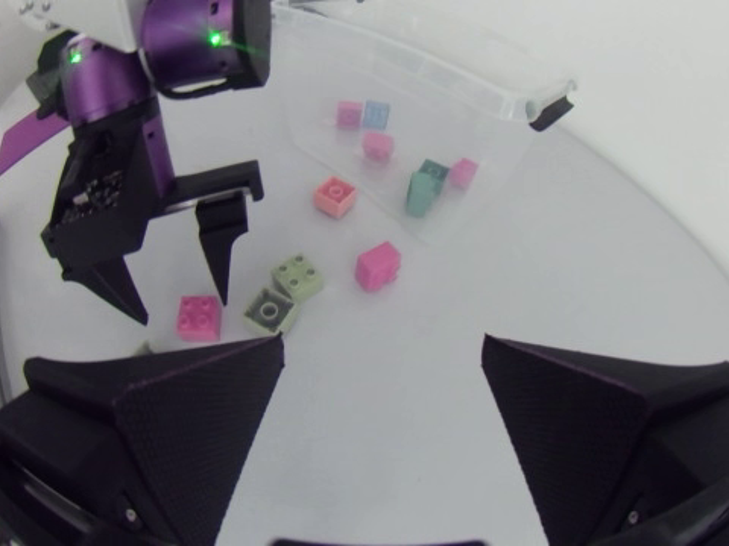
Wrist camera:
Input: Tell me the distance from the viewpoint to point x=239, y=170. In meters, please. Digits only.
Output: 0.193
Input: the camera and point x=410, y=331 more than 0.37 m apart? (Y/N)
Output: N
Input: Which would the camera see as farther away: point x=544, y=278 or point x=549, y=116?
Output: point x=544, y=278
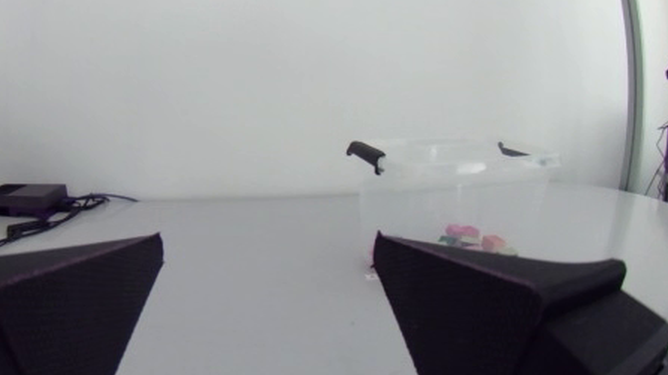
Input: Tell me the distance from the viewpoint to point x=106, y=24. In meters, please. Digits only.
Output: 0.605
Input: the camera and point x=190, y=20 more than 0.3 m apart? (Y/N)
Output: Y
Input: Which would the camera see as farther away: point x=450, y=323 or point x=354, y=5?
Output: point x=354, y=5
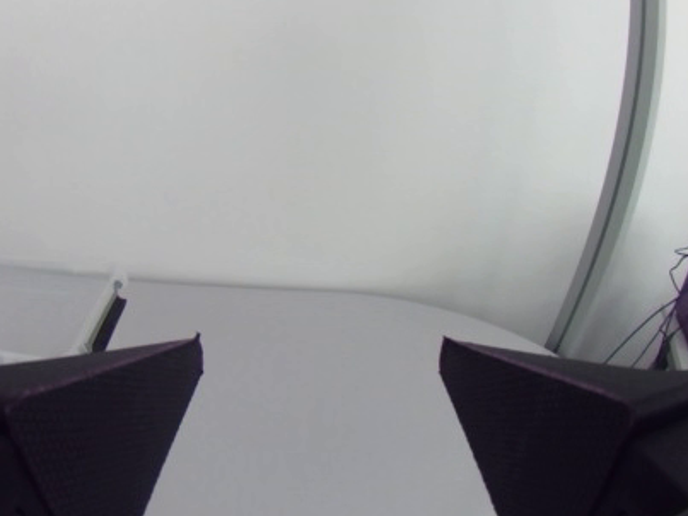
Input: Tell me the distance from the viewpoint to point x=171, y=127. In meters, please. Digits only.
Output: 0.595
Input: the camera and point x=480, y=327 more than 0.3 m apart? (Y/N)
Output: Y
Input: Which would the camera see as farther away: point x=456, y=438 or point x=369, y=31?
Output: point x=369, y=31
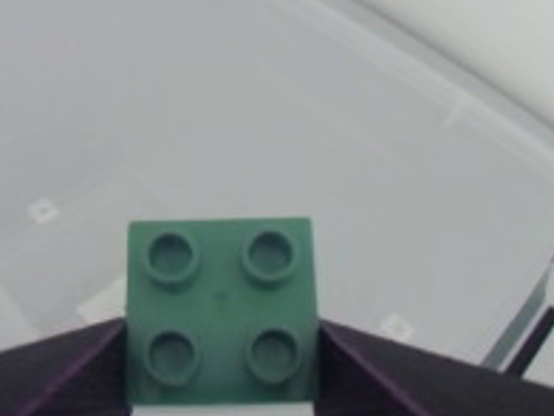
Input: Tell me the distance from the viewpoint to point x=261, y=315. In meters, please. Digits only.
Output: 0.103
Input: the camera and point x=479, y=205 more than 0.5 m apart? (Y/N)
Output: N
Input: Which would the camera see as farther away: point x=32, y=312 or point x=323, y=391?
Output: point x=32, y=312
